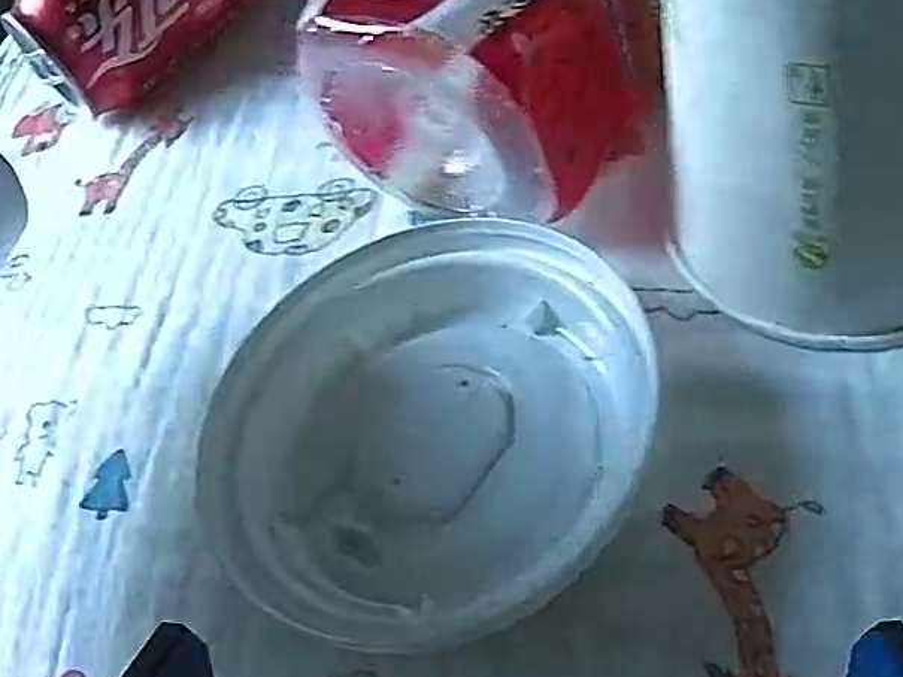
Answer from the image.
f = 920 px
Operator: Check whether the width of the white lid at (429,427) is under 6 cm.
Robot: no
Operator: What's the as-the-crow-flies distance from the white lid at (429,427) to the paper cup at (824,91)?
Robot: approximately 10.4 cm
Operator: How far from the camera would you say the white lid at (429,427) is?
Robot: approximately 19.0 cm
